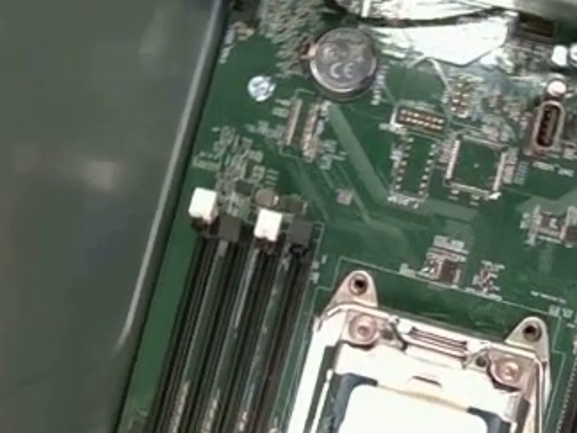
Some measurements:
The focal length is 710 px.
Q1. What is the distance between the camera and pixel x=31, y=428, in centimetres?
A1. 18.5 centimetres from the camera.

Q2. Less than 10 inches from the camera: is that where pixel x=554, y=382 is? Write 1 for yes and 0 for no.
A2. 1

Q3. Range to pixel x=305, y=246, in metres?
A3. Estimated at 0.208 metres.

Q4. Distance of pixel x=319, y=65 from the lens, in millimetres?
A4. 220 millimetres, roughly.

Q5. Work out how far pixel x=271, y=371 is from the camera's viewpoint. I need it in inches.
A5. That's 8.7 inches.

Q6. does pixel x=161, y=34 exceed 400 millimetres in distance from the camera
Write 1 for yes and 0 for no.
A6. 0

